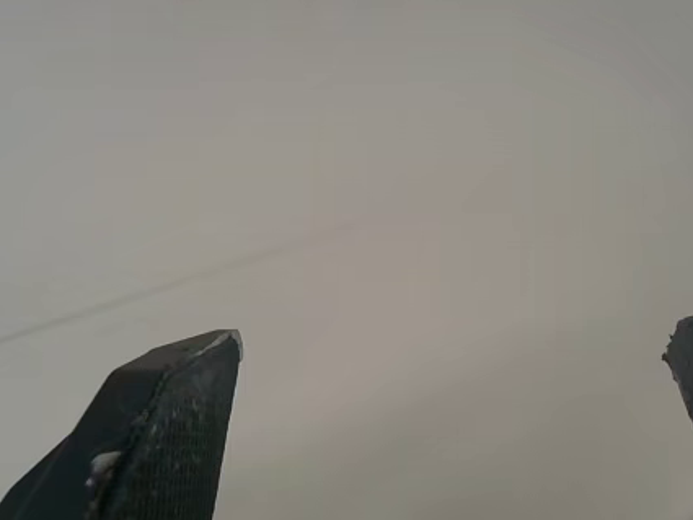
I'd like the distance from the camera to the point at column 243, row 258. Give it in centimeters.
Roughly 23.8 cm

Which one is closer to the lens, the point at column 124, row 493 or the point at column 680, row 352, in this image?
The point at column 124, row 493

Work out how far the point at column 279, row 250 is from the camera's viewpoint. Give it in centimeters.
Roughly 24.1 cm

